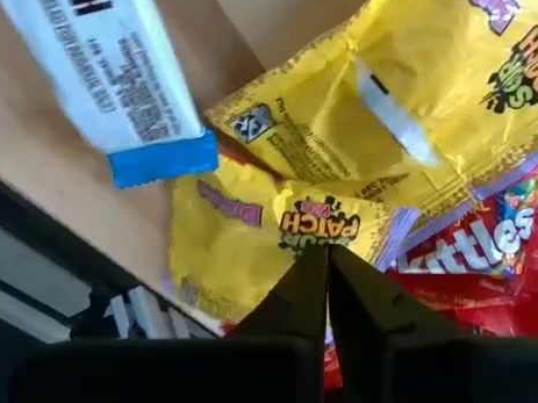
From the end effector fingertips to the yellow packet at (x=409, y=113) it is 4.6 cm.
